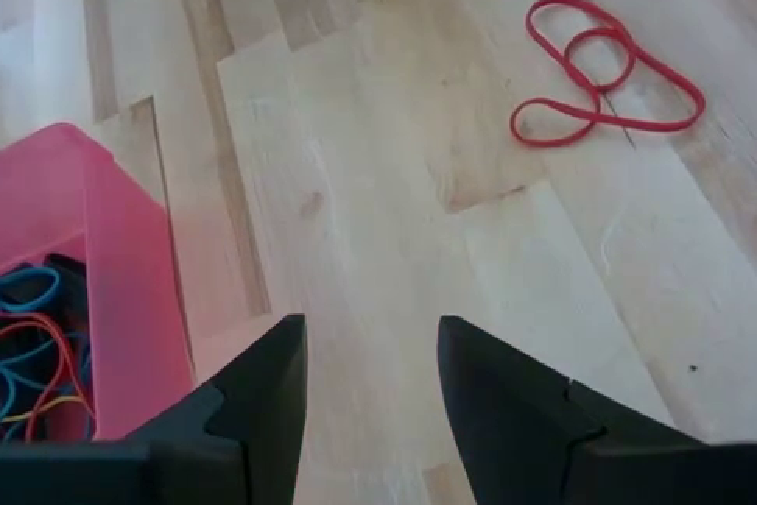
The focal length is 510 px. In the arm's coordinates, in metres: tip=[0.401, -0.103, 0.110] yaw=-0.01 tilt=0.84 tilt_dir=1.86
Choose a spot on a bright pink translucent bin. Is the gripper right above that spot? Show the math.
Bright pink translucent bin: pixel (49, 198)
Going straight down, the gripper lands at: (435, 402)
Offset right in the image ≈ -0.179 m
Offset up in the image ≈ 0.102 m
Image right, in the arm's axes = (cos(yaw), sin(yaw)) = (cos(-0.01), sin(-0.01)) = (1.000, -0.010)
Image up, in the arm's axes = (-sin(yaw), cos(yaw)) = (0.010, 1.000)
Move = offset right × image right + offset up × image up = -0.179 × (1.000, -0.010) + 0.102 × (0.010, 1.000) = (-0.178, 0.104) m
New position = tip + move = (0.401, -0.103) + (-0.178, 0.104) = (0.223, 0.001) m
Length of the move = √((-0.178)² + 0.104²) = 0.206 m
Lined up (within 0.02 m)? 0.206 ≥ 0.02, so no
